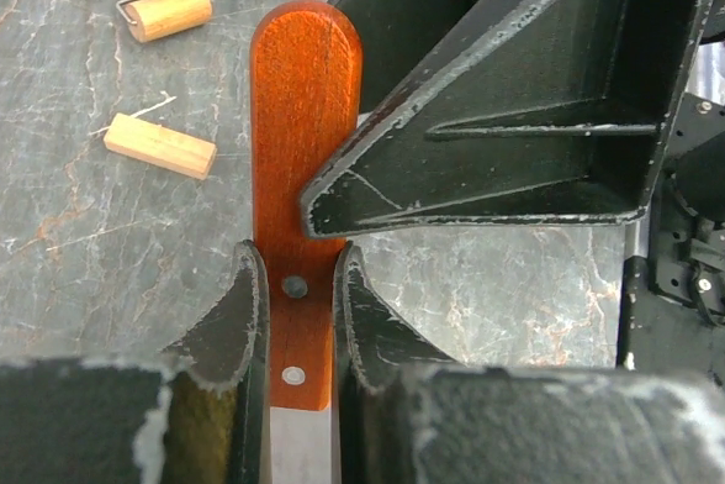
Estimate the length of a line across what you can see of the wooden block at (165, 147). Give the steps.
Physical size ≈ 7.6 cm
Edges: (109, 129), (211, 162)
Size in pixels = √((211 − 109)² + (162 − 129)²) = 107 px
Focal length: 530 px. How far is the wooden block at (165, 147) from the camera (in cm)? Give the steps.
Distance from the camera = focal length × physical size / size in pixels = 530 × 7.6 / 107 = 37.6 cm
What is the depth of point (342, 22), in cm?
11.8
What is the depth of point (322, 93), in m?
0.12
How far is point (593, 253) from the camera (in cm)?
40.7
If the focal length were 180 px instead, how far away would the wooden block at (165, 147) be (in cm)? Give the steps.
Distance from the camera = focal length × physical size / size in pixels = 180 × 7.6 / 107 = 12.8 cm
